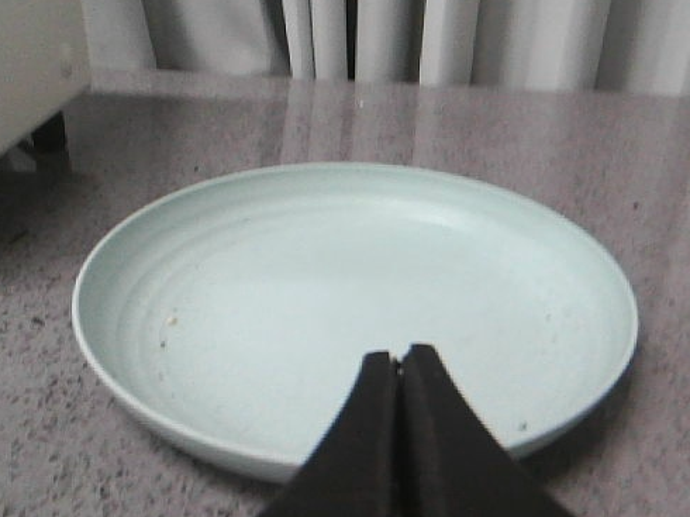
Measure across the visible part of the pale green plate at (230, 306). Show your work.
Physical size ≈ 19.4 cm
Edge pixels: (81, 344), (629, 286)
Size in pixels = √((629 − 81)² + (344 − 286)²) = 551 px
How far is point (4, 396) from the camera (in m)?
0.23
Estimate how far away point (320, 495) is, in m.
0.07
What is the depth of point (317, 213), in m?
0.35
